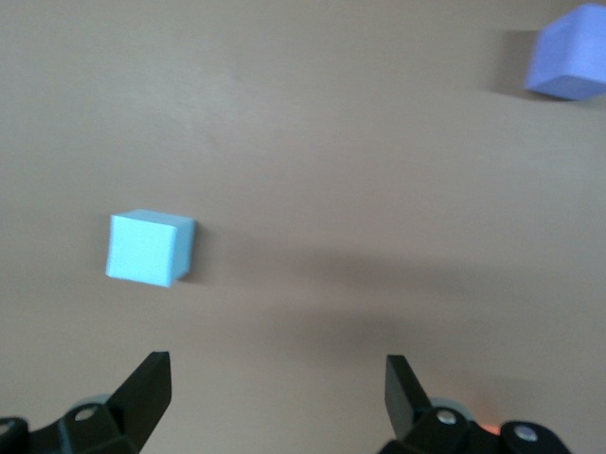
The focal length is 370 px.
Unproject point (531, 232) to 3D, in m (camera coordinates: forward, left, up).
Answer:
(0.410, -0.255, -0.004)

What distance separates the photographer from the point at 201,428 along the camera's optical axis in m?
0.439

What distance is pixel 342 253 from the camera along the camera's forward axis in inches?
16.16

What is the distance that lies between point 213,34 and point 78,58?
142 millimetres

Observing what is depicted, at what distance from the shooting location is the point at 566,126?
393mm

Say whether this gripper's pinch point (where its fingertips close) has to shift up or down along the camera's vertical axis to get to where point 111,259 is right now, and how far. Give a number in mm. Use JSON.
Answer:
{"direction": "up", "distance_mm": 31}

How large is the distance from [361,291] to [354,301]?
13 mm

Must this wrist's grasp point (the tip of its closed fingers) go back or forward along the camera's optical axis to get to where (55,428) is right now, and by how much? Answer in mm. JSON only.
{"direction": "back", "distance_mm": 61}

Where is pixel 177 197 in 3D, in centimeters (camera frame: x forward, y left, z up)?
(39.8, 13.9, 3.4)

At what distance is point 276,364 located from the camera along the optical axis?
42.9 cm

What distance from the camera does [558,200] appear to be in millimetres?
405

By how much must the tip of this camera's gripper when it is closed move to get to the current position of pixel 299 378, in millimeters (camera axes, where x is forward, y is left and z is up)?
(268, -4, -118)

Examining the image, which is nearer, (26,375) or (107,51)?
(107,51)

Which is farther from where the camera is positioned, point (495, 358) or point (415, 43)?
point (495, 358)

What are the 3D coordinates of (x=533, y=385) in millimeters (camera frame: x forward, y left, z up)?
(437, -275, -190)

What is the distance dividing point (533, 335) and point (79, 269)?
1.737ft

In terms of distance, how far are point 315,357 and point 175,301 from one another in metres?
0.174

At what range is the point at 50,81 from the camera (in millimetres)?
378

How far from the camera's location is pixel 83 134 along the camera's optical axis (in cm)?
38.6

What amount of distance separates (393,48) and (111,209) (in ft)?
1.140

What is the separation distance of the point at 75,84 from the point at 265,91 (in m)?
0.199

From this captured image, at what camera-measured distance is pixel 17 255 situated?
0.404 metres

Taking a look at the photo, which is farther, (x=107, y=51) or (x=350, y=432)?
(x=350, y=432)

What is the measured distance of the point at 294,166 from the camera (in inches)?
15.58

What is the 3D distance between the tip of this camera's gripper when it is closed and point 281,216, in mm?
251
